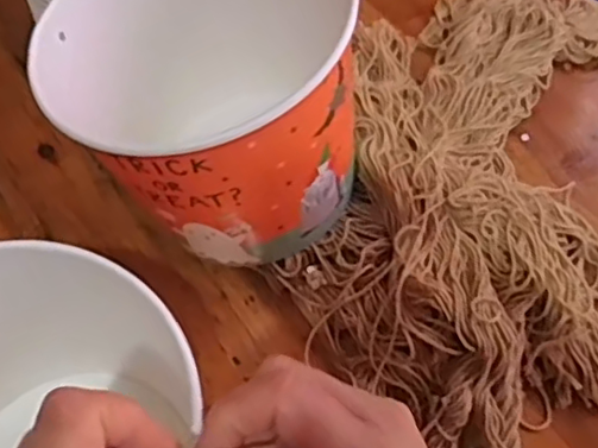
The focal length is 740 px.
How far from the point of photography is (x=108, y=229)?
1.559 ft

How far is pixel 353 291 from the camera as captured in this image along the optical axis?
0.424 meters

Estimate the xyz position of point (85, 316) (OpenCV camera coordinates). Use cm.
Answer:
(-11.6, 5.1, 39.9)

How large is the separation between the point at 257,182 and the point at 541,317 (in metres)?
0.180

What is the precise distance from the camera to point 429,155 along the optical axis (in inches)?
17.75

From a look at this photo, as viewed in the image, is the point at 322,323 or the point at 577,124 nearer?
the point at 322,323

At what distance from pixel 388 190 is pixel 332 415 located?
21.1cm

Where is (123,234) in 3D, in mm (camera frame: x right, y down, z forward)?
(-113, 7, 473)

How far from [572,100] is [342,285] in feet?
0.738

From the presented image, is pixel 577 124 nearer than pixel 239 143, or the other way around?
pixel 239 143

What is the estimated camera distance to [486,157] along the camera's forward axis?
18.42 inches

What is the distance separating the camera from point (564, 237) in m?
0.447

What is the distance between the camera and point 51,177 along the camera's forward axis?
493 mm

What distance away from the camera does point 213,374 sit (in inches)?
16.80

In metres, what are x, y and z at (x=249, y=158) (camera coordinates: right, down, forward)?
(-0.023, -0.030, 0.346)

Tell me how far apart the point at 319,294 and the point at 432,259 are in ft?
0.224

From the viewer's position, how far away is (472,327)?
1.276ft

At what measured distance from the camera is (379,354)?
0.407m

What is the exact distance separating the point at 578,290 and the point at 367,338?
12.4 centimetres

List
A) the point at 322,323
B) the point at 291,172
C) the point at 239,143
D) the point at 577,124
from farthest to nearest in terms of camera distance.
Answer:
the point at 577,124, the point at 322,323, the point at 291,172, the point at 239,143

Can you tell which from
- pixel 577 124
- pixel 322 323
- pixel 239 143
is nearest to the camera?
pixel 239 143

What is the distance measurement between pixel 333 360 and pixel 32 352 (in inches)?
6.45
